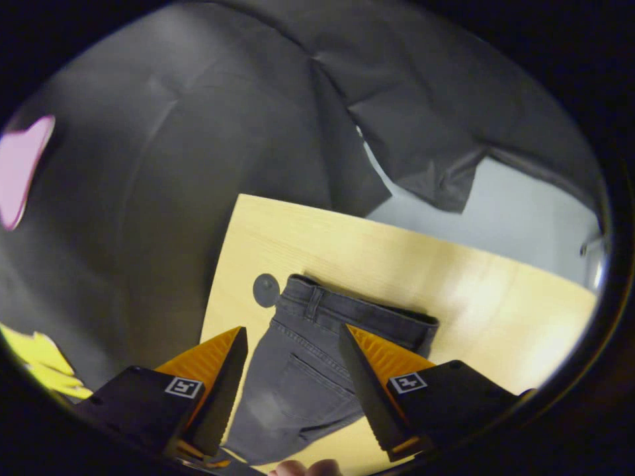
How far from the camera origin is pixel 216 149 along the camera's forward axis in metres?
0.290

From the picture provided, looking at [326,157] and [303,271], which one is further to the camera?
[326,157]

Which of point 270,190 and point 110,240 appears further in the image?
point 270,190

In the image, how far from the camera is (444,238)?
0.835 m

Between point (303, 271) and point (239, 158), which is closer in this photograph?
point (303, 271)

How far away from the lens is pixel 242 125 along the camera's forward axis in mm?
307

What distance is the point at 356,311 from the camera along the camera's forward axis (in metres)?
0.199

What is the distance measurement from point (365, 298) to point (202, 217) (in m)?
0.283

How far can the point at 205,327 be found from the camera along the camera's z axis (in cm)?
35.5

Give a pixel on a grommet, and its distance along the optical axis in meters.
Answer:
(266, 290), 0.294 meters

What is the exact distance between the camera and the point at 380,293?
0.212m

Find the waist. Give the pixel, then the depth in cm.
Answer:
(358,311), 19.9 cm

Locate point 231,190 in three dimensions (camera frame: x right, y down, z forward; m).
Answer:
(-0.147, -0.097, 0.342)

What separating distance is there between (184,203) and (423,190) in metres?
0.898

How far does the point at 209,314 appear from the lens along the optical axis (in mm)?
354

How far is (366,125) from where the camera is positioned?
0.611 meters

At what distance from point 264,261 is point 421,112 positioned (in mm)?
735

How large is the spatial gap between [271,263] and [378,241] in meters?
0.156

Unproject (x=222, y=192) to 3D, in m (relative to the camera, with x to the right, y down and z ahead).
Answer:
(-0.160, -0.091, 0.329)
